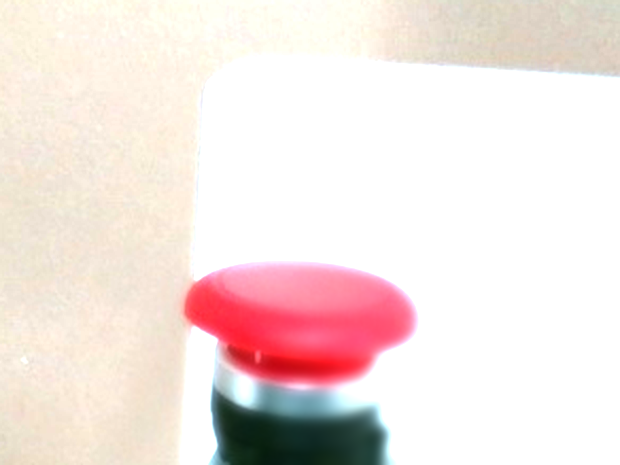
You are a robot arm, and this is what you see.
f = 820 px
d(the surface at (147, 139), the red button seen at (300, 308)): 222 mm
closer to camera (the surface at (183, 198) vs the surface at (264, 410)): the surface at (264, 410)
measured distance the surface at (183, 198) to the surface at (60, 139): 54 mm
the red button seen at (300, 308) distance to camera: 131 mm
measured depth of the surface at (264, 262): 151 mm
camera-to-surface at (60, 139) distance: 336 mm
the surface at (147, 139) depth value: 337 mm
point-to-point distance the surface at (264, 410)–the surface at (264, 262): 32 mm
